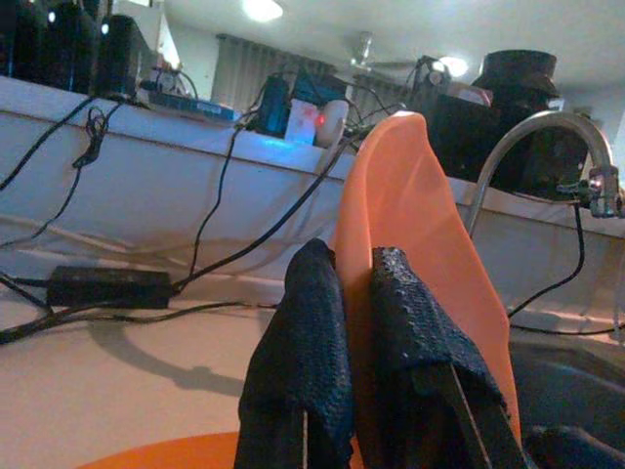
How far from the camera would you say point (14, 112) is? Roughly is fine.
approx. 0.44 m
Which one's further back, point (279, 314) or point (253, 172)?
point (253, 172)
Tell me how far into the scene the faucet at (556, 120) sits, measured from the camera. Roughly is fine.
approx. 0.47 m
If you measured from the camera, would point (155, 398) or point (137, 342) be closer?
point (155, 398)
